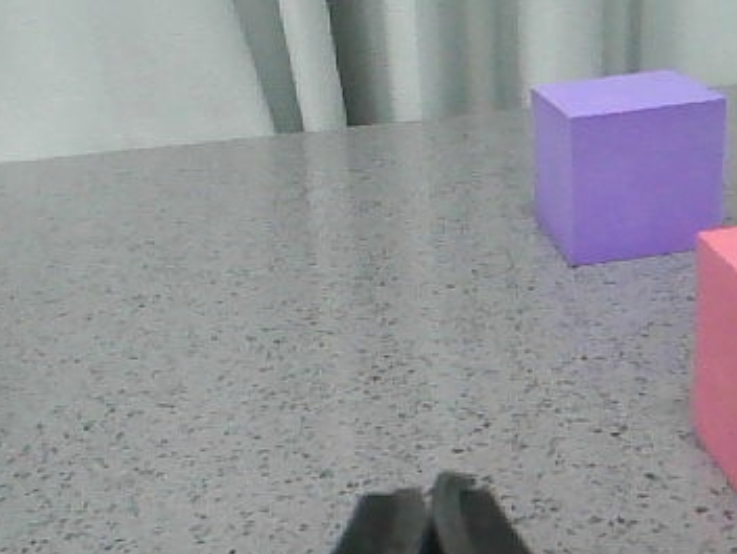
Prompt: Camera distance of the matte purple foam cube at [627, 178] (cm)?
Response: 38.9 cm.

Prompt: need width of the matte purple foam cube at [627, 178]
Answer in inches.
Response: 3.1 in.

